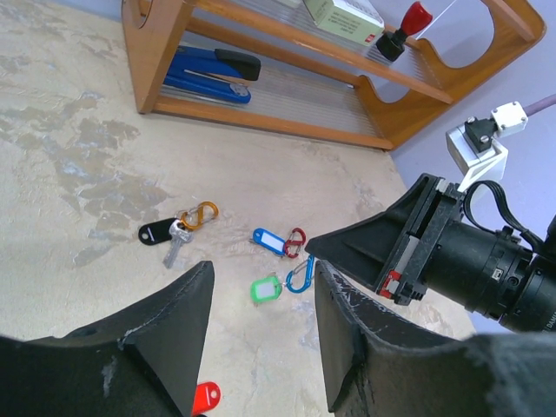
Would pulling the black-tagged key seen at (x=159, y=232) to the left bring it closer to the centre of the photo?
no
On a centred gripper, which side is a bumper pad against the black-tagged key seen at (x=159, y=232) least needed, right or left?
right
